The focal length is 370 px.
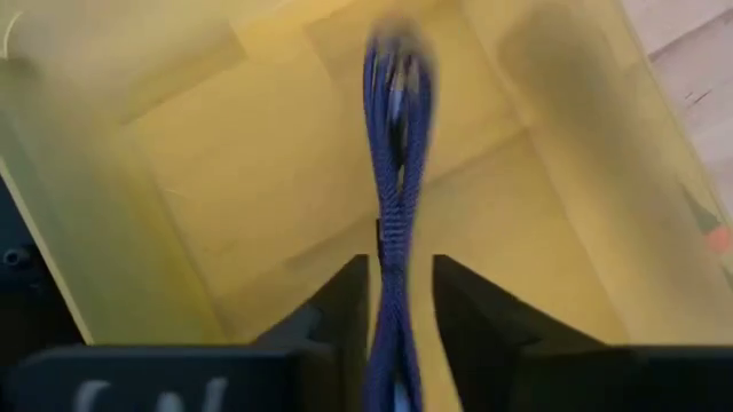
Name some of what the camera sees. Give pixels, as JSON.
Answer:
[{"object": "blue-purple braided cable", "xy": [394, 126]}]

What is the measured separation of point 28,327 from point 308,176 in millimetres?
114

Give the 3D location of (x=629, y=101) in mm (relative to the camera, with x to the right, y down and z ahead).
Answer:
(127, -53, 180)

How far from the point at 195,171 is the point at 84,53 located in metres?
0.075

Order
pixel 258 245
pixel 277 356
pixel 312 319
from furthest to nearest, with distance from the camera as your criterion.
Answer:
1. pixel 258 245
2. pixel 312 319
3. pixel 277 356

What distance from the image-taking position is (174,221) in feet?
0.556

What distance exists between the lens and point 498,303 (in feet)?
0.241

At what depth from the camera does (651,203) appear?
0.179m

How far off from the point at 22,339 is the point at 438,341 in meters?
0.157

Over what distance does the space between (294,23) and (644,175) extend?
184 millimetres

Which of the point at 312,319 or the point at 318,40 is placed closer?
the point at 312,319

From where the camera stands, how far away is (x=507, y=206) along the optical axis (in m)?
0.176

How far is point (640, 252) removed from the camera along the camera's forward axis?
179mm

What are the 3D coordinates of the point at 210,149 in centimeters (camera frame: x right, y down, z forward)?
(-7.4, -2.8, 17.1)

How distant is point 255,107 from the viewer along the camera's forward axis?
172mm

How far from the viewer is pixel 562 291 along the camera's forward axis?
0.176 meters

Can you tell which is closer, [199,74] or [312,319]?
[312,319]

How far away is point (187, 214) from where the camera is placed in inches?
6.69
